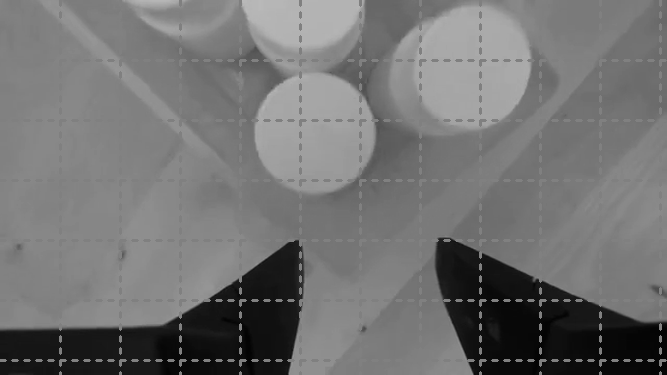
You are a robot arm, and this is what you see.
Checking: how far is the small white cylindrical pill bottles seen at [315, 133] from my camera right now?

About 10.5 cm

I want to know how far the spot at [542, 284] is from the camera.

About 7.1 cm

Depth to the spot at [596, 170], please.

About 19.1 cm

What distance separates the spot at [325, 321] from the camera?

About 19.8 cm

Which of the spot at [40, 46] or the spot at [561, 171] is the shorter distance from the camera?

The spot at [40, 46]

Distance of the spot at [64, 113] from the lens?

About 16.5 cm

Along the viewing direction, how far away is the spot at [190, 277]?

About 18.7 cm

